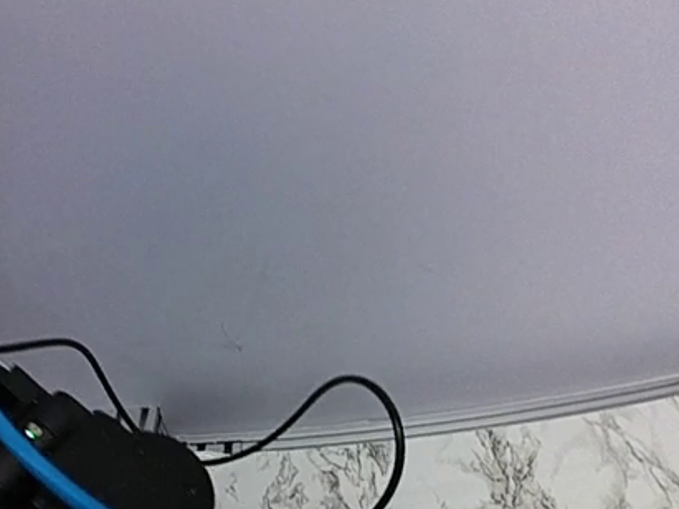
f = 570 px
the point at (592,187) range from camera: 511 mm
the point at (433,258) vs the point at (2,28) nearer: the point at (2,28)
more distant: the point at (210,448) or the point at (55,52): the point at (210,448)
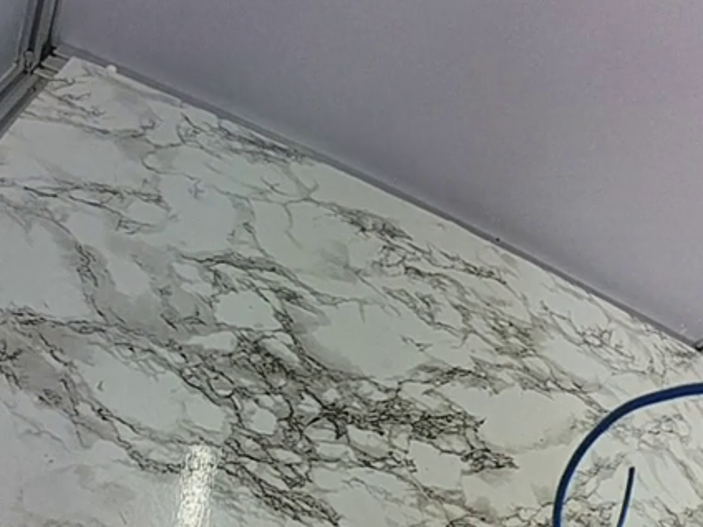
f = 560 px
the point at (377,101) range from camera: 617 mm
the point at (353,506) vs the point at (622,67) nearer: the point at (353,506)
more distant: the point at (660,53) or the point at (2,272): the point at (660,53)
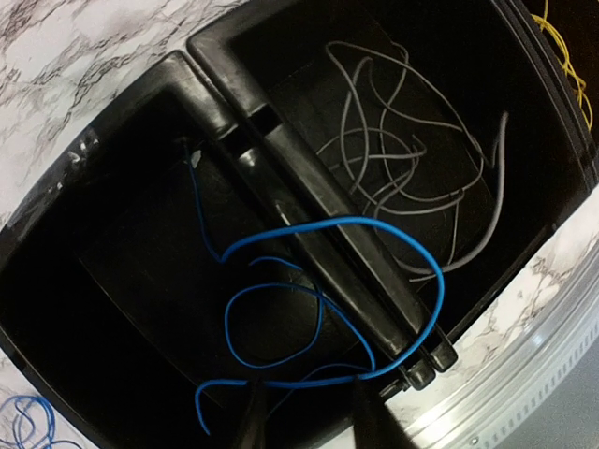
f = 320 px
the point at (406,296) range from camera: 94 mm
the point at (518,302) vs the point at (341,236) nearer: the point at (341,236)
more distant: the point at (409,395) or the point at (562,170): the point at (409,395)
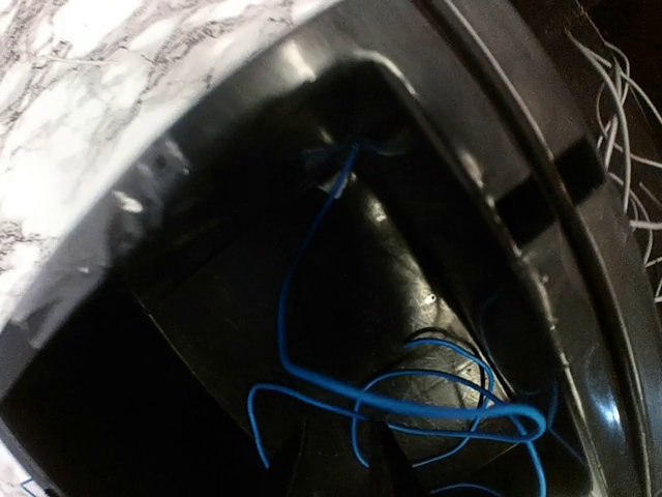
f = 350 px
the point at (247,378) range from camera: 124 mm
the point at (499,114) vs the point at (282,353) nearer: the point at (499,114)
